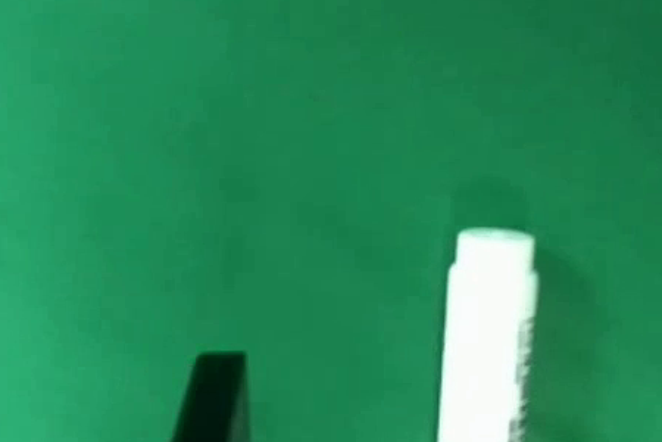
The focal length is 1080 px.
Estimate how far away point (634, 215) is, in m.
0.19
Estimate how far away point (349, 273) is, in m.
0.19
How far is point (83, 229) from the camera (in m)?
0.19
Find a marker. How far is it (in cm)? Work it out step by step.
Location: (483, 438)
Opposite edges: (437, 431), (521, 438)
Size in the image = sqrt((521 - 437)**2 + (438 - 431)**2) = 84 px
Real size ~ 1.5 cm
Distance = focal length * real size / size in the image = 1080 * 1.5 / 84 = 19.3 cm
